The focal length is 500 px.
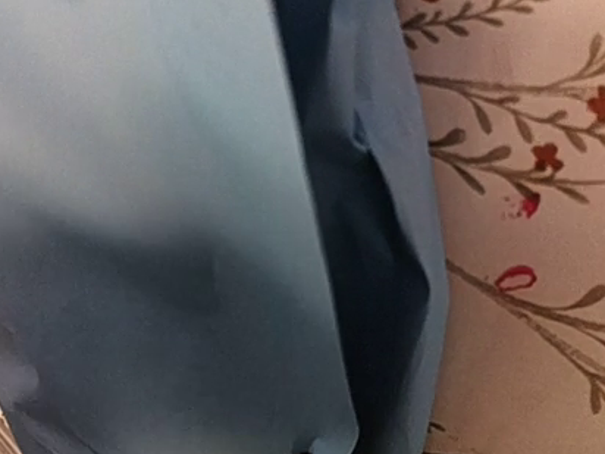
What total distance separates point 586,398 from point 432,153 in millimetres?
43

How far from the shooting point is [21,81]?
0.296 feet

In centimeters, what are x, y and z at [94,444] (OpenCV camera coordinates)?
(-5.7, 6.0, 12.1)

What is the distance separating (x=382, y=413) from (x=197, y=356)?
0.127 feet

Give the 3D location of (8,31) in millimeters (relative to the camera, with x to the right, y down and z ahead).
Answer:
(-62, -41, 87)

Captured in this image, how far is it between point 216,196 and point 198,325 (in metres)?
0.028

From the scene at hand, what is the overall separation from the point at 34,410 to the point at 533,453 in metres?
0.129

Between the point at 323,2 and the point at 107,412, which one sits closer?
the point at 323,2

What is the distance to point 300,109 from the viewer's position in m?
0.068

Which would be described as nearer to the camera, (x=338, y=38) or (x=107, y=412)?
(x=338, y=38)

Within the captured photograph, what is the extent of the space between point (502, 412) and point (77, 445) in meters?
0.115

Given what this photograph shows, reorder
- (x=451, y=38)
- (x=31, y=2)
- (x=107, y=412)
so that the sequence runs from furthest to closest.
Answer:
1. (x=107, y=412)
2. (x=31, y=2)
3. (x=451, y=38)

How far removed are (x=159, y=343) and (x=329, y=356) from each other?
0.040 m

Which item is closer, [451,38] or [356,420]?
[451,38]

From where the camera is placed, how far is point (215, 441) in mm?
104

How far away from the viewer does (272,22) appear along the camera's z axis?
0.064 meters

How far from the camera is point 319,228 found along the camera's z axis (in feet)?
0.241

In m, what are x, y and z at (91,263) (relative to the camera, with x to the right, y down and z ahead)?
(-0.045, 0.008, 0.100)

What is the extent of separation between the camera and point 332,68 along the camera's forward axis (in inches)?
2.49

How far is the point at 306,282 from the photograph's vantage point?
76mm

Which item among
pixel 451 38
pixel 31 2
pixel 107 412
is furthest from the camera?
pixel 107 412

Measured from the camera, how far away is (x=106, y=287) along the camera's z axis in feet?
0.329

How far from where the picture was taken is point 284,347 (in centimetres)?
8.4
